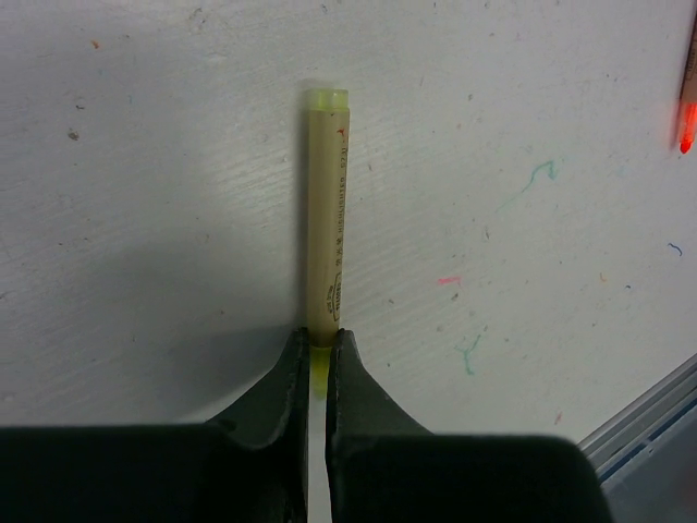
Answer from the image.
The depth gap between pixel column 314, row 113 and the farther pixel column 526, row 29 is 3.1 centimeters.
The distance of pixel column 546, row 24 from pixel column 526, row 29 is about 1.0 centimeters.
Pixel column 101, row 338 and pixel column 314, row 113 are 8.6 centimeters apart.
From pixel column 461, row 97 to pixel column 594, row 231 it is 11.6 centimeters.
